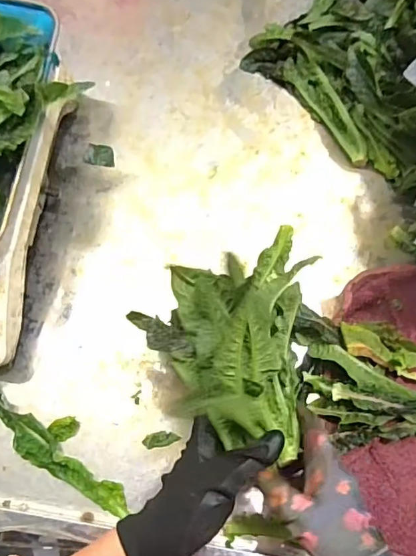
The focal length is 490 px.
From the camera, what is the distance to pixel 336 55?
0.552m

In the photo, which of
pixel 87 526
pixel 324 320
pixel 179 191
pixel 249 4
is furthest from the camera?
pixel 249 4

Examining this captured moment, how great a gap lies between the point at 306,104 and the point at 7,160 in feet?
1.086

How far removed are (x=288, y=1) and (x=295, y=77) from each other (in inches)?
4.30

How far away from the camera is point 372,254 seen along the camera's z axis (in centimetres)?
54.6

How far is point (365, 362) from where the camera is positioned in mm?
489

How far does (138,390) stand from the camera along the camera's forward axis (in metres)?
0.493

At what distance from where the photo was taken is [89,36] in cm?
62.1

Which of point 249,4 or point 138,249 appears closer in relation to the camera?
point 138,249

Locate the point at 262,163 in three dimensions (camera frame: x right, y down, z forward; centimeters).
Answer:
(6.1, -11.9, 57.7)

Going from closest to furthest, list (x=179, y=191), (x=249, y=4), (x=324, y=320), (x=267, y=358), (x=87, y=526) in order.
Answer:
1. (x=267, y=358)
2. (x=87, y=526)
3. (x=324, y=320)
4. (x=179, y=191)
5. (x=249, y=4)

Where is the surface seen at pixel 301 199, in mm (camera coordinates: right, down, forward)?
(103, -79, 561)

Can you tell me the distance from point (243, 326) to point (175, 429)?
0.169 meters

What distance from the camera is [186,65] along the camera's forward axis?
611 mm

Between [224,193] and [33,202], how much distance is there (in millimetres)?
203

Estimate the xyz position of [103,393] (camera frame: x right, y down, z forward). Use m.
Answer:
(-0.109, 0.124, 0.493)

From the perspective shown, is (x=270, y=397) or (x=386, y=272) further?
(x=386, y=272)

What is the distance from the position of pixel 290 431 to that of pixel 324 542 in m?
0.096

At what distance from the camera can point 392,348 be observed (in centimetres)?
50.4

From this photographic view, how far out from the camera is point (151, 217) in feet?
1.824

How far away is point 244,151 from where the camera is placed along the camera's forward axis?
58.0 cm

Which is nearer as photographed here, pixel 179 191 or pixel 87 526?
pixel 87 526

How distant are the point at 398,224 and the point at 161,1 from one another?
14.87 inches
